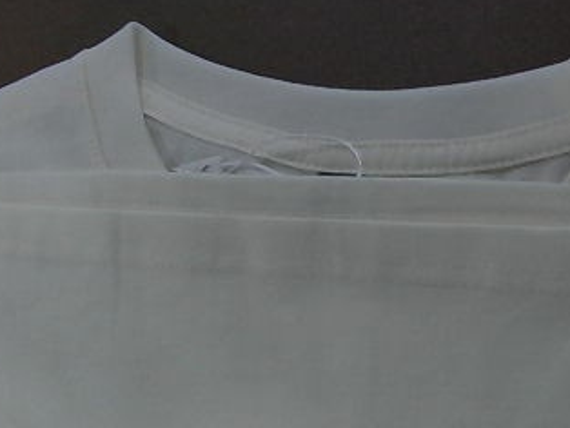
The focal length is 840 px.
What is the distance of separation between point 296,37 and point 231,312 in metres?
0.10

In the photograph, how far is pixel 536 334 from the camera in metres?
0.25

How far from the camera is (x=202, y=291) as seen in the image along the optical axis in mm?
284

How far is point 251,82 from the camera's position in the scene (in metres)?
0.29

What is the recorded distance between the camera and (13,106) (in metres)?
0.32

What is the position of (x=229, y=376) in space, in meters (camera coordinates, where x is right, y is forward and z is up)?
(-0.019, 0.282, -0.055)

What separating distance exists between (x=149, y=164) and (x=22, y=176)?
0.05 metres

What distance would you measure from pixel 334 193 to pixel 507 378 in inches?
3.14

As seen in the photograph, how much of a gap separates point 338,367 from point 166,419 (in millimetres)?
64

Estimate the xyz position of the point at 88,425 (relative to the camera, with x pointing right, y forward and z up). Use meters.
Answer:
(-0.070, 0.294, -0.075)

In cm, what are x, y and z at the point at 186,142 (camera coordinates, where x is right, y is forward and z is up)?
(-3.5, 29.9, 2.5)

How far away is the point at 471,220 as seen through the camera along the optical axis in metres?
0.26

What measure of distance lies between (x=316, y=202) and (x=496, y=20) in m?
0.08

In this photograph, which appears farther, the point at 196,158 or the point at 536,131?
the point at 196,158

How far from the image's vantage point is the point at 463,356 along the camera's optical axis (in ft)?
0.85

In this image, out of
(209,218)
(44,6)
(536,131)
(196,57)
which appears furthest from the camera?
(44,6)

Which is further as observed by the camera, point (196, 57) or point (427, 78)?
point (196, 57)

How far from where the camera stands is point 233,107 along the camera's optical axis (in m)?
0.29

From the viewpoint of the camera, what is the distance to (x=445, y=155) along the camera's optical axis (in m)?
0.27

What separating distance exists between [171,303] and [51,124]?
0.283ft

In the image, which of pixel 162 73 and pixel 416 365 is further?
pixel 162 73

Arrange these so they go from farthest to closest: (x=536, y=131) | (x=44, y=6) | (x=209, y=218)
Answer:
(x=44, y=6), (x=209, y=218), (x=536, y=131)

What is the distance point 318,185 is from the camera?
27.7 cm
